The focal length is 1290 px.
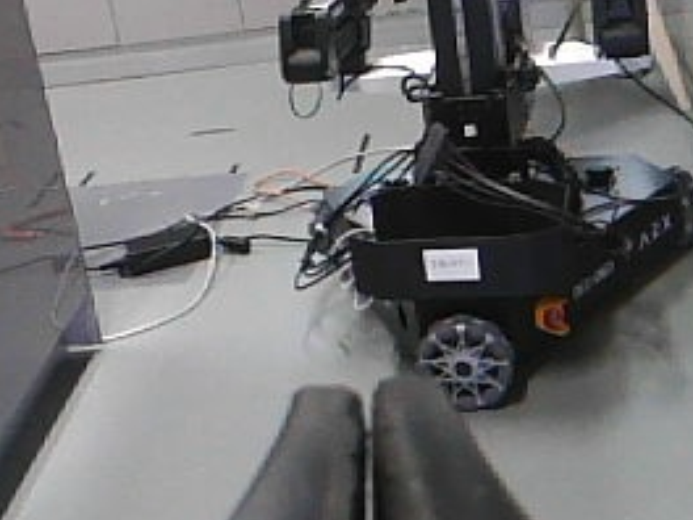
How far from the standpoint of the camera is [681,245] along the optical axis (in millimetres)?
2340

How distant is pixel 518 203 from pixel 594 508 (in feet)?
1.539

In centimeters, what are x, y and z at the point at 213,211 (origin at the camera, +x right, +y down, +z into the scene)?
(-30.1, -11.0, 294.6)

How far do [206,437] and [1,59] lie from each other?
2.193 ft

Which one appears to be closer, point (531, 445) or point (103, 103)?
point (531, 445)

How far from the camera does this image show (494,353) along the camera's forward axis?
1946 millimetres

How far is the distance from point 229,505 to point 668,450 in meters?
0.613

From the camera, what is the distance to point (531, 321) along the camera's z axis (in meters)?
2.024

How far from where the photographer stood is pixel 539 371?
205.6cm

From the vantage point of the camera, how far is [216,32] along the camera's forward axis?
4126 millimetres

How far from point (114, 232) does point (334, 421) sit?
2.857 m

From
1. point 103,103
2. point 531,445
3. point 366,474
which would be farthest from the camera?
point 103,103

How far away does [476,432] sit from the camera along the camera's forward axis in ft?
6.328

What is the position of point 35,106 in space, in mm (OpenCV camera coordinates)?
(-515, -255, 2145)

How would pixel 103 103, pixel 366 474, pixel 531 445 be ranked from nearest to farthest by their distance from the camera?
1. pixel 366 474
2. pixel 531 445
3. pixel 103 103

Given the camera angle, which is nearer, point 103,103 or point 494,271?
point 494,271

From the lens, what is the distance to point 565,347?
211.4 cm

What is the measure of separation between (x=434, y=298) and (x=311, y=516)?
6.103 feet

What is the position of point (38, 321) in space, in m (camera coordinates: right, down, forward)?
(-0.500, 0.099, 2.134)

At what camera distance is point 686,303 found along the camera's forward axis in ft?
7.160

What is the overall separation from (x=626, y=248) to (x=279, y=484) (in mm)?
2119

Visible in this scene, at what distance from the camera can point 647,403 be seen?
75.81 inches

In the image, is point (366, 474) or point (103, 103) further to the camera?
point (103, 103)
